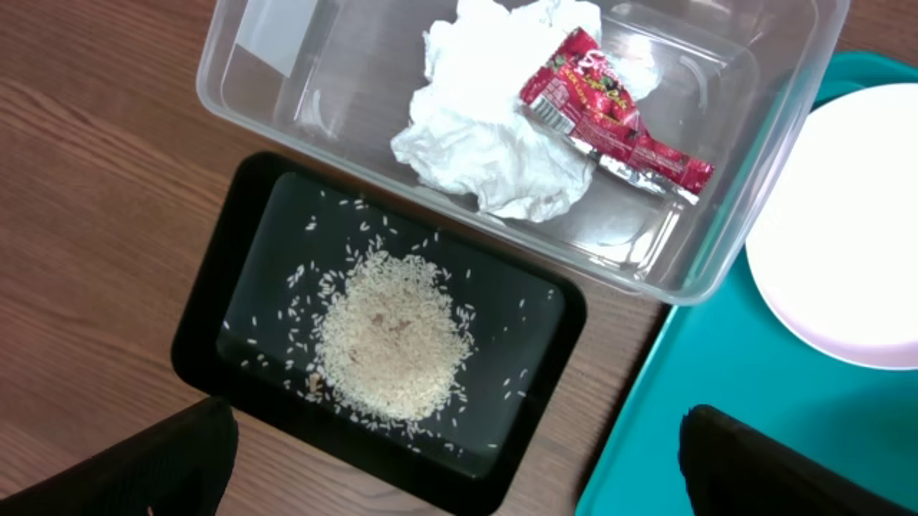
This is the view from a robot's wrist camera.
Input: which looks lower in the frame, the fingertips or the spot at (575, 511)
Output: the spot at (575, 511)
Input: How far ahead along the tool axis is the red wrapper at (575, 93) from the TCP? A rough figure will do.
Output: around 10 in
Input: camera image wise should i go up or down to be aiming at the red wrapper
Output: up
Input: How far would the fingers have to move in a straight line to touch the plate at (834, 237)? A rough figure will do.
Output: around 14 in
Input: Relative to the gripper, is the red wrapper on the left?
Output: no
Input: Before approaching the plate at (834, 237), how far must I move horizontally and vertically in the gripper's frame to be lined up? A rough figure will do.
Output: 10 in right, 2 in down
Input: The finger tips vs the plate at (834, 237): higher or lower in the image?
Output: lower
